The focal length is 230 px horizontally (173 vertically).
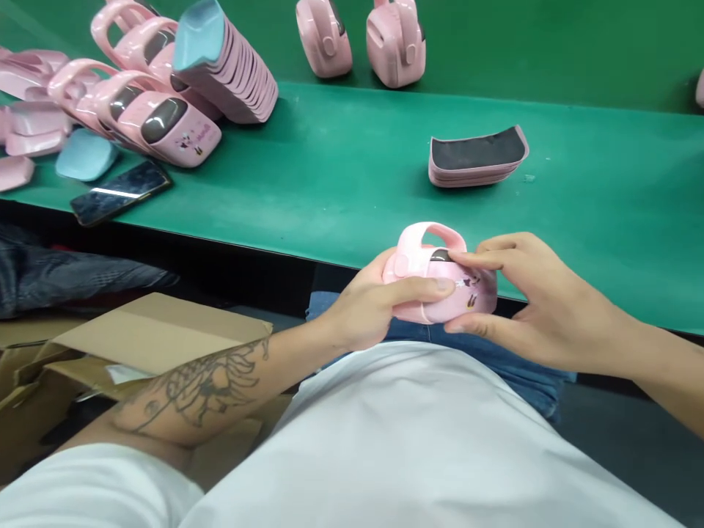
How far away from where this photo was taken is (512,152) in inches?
10.17

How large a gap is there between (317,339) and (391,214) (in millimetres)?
241

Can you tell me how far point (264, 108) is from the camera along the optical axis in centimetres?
37.8

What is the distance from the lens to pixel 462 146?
27.5 centimetres

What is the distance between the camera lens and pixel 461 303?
0.171 metres

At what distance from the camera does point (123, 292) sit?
0.774 metres

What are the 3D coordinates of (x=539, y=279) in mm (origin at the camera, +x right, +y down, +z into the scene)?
(118, 13, 133)

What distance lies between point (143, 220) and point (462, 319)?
1.652 feet

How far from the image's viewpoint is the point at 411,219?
0.320 metres

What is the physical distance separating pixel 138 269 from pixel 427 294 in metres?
0.906

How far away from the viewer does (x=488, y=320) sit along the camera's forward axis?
16.0 cm

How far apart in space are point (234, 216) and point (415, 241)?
0.308m

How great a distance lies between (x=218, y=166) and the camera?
0.402 m

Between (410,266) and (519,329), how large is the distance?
0.096m

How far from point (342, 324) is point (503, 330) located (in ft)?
0.386

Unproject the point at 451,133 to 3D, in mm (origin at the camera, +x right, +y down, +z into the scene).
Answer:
(148, -254, 327)

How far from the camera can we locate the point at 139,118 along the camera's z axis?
1.064 ft

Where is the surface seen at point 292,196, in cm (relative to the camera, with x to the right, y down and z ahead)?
(-8.9, -13.6, 36.6)
